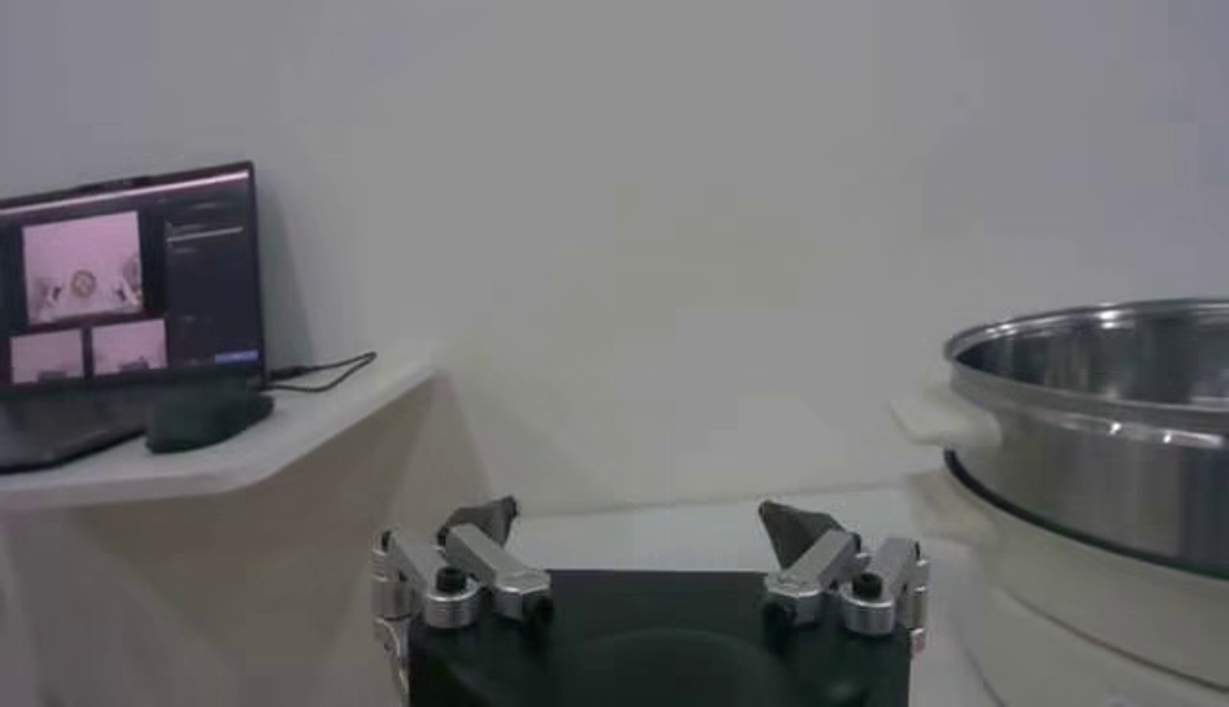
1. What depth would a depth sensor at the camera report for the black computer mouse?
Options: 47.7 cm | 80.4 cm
47.7 cm
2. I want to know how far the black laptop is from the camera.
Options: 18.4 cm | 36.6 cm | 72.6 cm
72.6 cm
